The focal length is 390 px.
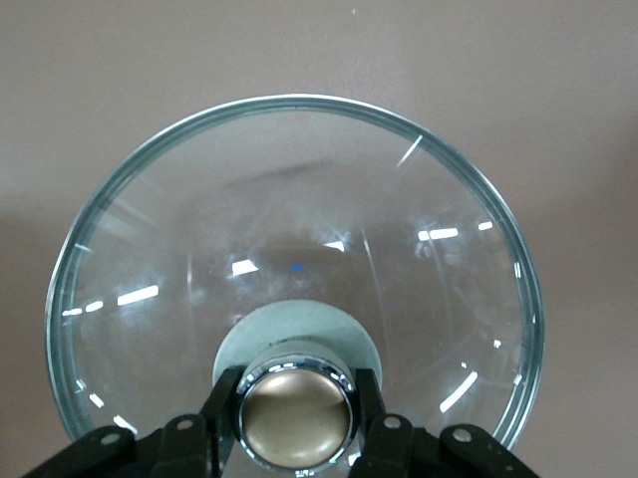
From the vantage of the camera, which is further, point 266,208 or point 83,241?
point 266,208

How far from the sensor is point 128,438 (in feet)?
0.353

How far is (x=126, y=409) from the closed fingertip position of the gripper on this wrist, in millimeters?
108

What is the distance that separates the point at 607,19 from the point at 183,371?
40.0 centimetres

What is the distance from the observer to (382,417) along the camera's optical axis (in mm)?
117

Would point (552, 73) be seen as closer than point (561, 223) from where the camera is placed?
Yes

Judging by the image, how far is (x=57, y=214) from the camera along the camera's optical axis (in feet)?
1.062

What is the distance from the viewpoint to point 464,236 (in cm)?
26.1

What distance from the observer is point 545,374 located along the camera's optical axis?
0.348 meters

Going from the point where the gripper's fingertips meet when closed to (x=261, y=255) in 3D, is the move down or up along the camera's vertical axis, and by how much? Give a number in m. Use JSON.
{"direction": "up", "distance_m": 0.054}

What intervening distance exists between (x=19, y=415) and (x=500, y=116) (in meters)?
0.502

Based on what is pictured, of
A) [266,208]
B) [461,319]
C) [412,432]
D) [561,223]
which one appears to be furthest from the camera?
[561,223]

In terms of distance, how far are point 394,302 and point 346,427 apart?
0.171 m

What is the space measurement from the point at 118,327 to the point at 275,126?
0.528 feet

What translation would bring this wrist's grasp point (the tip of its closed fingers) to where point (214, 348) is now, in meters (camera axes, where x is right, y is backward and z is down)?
(-0.059, -0.086, 0.006)

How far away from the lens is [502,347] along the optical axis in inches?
10.01

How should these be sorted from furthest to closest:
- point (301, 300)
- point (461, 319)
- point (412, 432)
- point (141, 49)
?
point (141, 49)
point (461, 319)
point (301, 300)
point (412, 432)

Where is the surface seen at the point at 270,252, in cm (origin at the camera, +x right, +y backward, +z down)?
(-3.4, -25.9, 0.6)

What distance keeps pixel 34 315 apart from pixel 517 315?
38.3 centimetres

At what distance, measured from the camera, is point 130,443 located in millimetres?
108

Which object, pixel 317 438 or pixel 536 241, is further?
pixel 536 241

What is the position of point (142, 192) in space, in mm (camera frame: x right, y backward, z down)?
(-101, -215, -28)

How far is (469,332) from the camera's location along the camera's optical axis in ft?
0.901

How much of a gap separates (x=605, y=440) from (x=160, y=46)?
1.710 ft

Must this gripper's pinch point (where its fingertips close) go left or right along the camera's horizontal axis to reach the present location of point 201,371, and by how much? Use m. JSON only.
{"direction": "left", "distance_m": 0.065}

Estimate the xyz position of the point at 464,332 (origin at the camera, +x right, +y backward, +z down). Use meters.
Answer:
(0.102, -0.278, 0.064)

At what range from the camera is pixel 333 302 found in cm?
28.8
